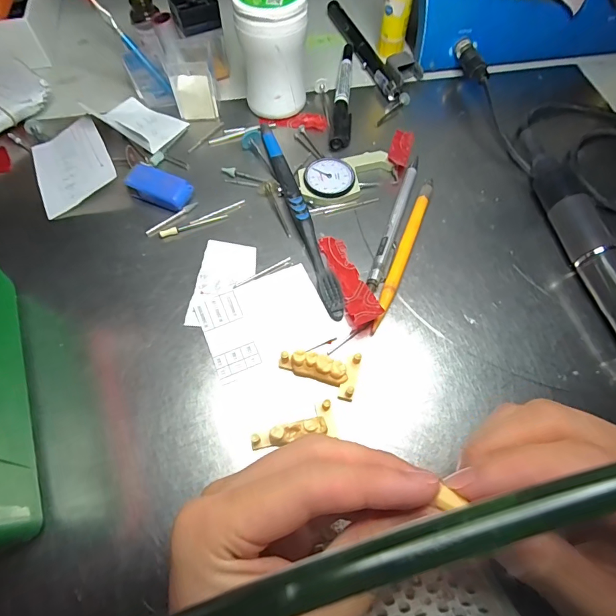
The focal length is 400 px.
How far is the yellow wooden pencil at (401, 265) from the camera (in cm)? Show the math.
Opposite edges: (429, 181), (373, 334)
True size across the line of sight ≈ 11.1 cm
Apparent size = √((429 − 373)² + (334 − 181)²) = 163 px
Distance from the camera = focal length × true size ÷ apparent size = 400 × 11.1 ÷ 163 = 27.2 cm
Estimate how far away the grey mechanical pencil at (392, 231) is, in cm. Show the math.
Opposite edges: (417, 157), (370, 290)
True size across the line of sight ≈ 10.1 cm
Apparent size = √((417 − 370)² + (290 − 157)²) = 141 px
Distance from the camera = focal length × true size ÷ apparent size = 400 × 10.1 ÷ 141 = 28.7 cm
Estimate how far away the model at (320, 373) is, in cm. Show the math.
Opposite edges: (278, 362), (357, 378)
True size across the line of sight ≈ 4.7 cm
Apparent size = √((357 − 278)² + (378 − 362)²) = 81 px
Distance from the camera = focal length × true size ÷ apparent size = 400 × 4.7 ÷ 81 = 23.2 cm
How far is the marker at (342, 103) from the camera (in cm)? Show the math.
Opposite edges: (348, 43), (338, 150)
True size across the line of sight ≈ 9.2 cm
Apparent size = √((348 − 338)² + (150 − 43)²) = 107 px
Distance from the camera = focal length × true size ÷ apparent size = 400 × 9.2 ÷ 107 = 34.4 cm
